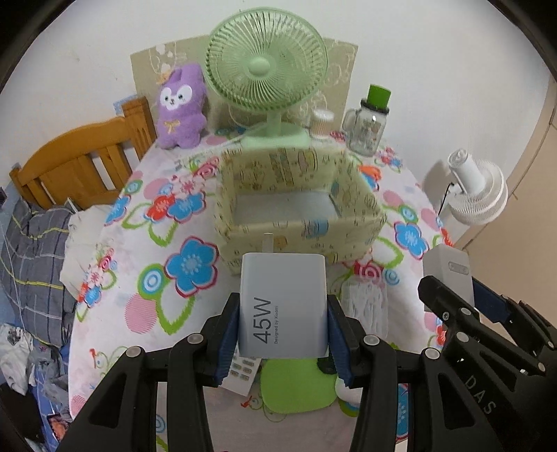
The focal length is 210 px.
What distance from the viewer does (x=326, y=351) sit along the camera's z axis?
3.82 inches

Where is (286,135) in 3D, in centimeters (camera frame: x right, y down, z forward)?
(1.3, -26.2, 47.1)

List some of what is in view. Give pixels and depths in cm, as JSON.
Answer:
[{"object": "green fan", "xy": [266, 63], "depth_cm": 24.3}]

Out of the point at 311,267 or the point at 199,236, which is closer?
the point at 311,267

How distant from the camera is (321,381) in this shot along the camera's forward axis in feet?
0.668

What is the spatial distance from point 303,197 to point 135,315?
324 mm

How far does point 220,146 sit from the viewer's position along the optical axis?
47.1 centimetres

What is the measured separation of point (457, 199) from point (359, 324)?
2.664 ft

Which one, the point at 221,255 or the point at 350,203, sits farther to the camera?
the point at 350,203

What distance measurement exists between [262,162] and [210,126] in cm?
35.2

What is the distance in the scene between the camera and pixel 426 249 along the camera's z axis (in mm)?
332

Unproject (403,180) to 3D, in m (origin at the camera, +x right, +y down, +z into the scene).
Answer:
(0.301, -0.153, 0.447)

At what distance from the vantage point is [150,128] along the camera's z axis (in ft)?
1.521

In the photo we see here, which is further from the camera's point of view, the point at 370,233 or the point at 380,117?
the point at 380,117

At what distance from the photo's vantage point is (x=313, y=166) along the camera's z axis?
0.328 metres

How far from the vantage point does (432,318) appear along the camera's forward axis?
256 mm

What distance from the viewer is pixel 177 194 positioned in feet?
1.208

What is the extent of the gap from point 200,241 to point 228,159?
129 mm
